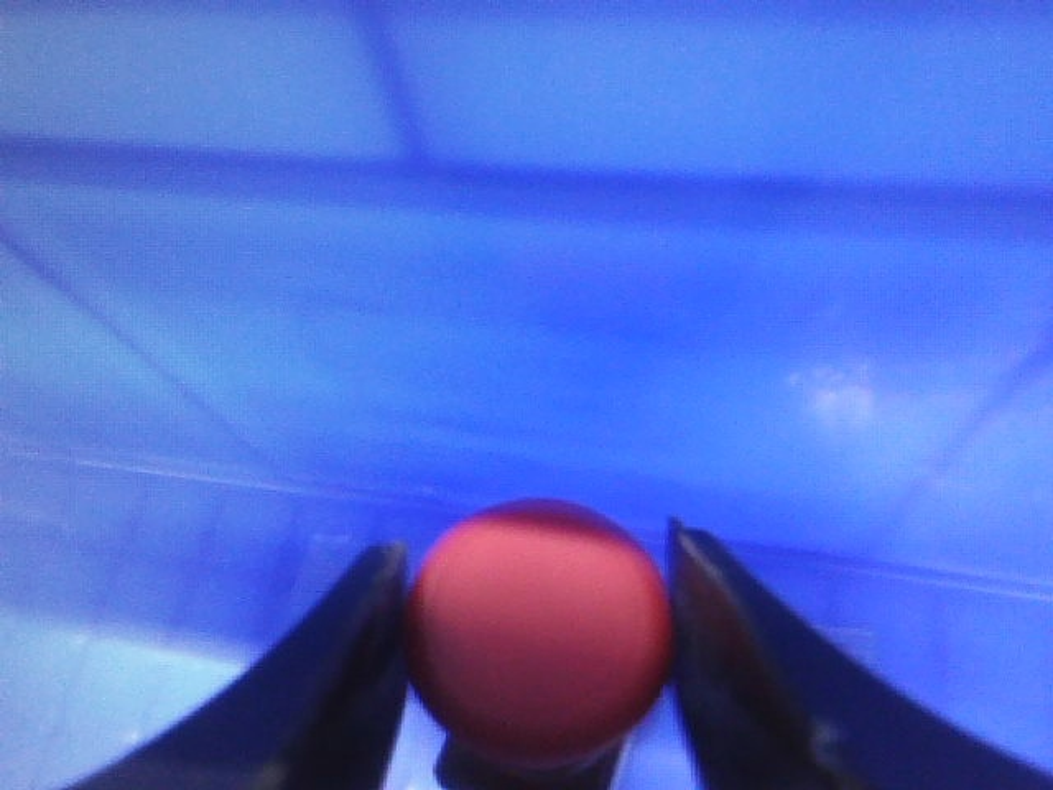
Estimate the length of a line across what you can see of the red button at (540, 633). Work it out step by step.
Physical size ≈ 3.5 cm
Edges: (407, 633), (670, 633)
Size in pixels = 670 - 407 = 263 px
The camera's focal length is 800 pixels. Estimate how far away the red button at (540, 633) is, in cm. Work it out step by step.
Depth = focal length × physical size / size in pixels = 800 × 3.5 / 263 = 10.6 cm
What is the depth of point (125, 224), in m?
0.098
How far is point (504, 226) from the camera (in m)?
0.081
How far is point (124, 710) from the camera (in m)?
0.176
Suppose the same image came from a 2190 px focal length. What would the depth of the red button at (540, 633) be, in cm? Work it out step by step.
Depth = focal length × physical size / size in pixels = 2190 × 3.5 / 263 = 29.1 cm
